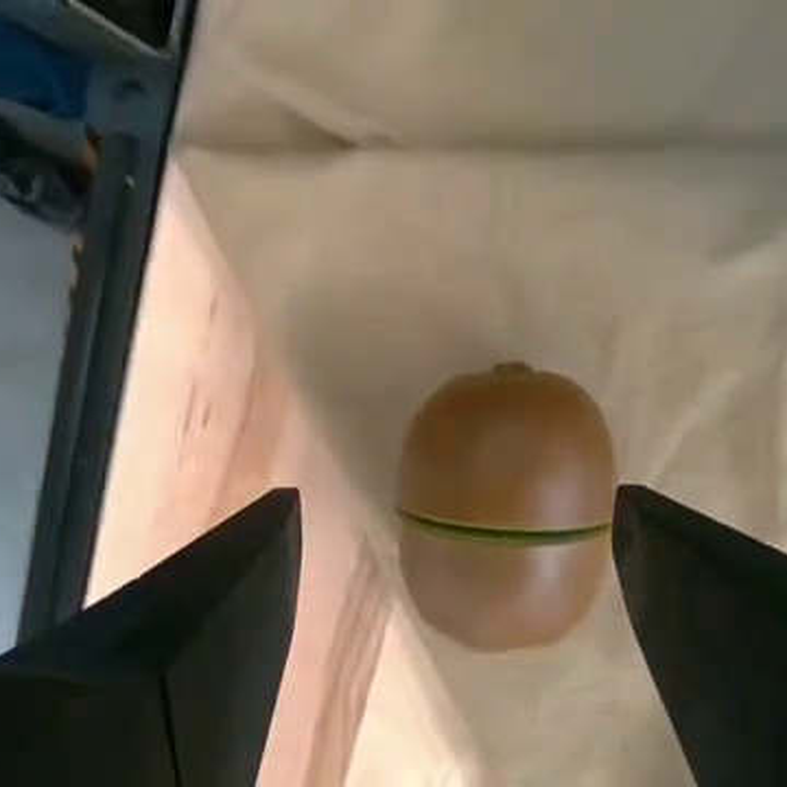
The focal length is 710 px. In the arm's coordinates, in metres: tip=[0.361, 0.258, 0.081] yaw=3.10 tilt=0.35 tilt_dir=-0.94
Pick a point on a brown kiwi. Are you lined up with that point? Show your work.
Brown kiwi: at (506, 532)
Spot straight below the gripper: (492, 471)
Error right in the picture ≈ 0.003 m
Error up in the picture ≈ -0.013 m
Picture right, in the arm's axes = (cos(yaw), sin(yaw)) = (cos(3.10), sin(3.10)) = (-0.999, 0.042)
Picture up, in the arm's axes = (-sin(yaw), cos(yaw)) = (-0.042, -0.999)
Move = error right × picture right + error up × picture up = 0.003 × (-0.999, 0.042) + (-0.013) × (-0.042, -0.999) = (-0.002, 0.013) m
New position = tip + move = (0.361, 0.258) + (-0.002, 0.013) = (0.359, 0.271) m
Length of the move = √((-0.002)² + 0.013²) = 0.013 m
Lined up (within 0.02 m)? 0.013 < 0.02, so yes
